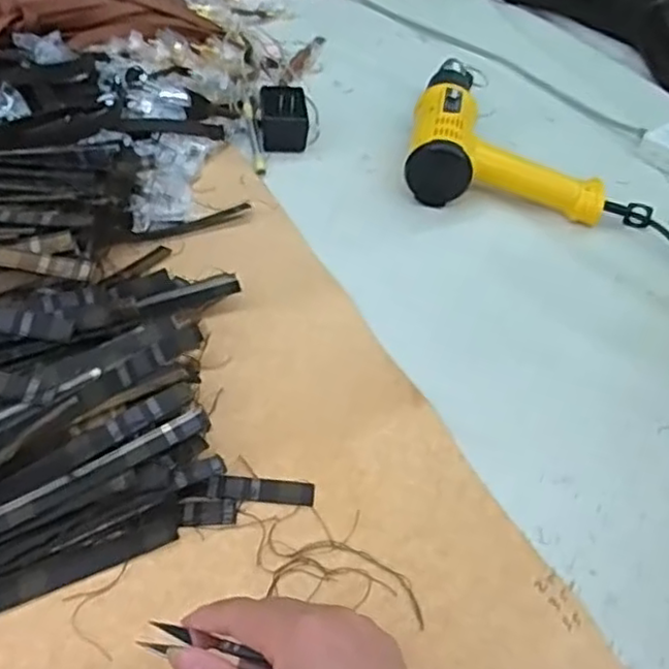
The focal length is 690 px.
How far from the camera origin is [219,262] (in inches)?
24.36

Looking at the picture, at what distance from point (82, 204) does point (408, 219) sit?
32.3cm

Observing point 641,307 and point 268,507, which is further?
point 641,307

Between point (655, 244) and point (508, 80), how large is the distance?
0.38 metres

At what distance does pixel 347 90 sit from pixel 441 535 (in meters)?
0.64

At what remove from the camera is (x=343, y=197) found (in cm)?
71.9

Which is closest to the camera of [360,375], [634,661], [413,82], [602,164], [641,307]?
[634,661]

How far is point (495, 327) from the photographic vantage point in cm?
60.0

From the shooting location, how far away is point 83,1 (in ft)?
2.75

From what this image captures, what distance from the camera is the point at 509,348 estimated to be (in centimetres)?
57.9

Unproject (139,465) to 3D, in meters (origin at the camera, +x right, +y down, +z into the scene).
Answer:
(-0.119, 0.080, 0.422)

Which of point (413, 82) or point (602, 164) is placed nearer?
point (602, 164)

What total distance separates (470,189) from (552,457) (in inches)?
13.15

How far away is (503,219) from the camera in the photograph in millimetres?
701

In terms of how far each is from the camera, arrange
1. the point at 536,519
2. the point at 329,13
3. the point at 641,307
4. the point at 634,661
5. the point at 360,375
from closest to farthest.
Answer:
the point at 634,661 → the point at 536,519 → the point at 360,375 → the point at 641,307 → the point at 329,13

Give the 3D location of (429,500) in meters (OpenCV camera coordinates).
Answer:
(0.063, 0.109, 0.455)

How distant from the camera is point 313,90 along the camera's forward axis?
2.866ft

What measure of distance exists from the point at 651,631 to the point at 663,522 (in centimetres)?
8.1

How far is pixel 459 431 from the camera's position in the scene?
0.51m

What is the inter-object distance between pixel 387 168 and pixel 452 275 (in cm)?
18.2

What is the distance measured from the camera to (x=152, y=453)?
0.43 metres

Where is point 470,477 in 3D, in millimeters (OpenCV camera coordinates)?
(93, 98, 472)

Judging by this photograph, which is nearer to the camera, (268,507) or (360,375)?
(268,507)
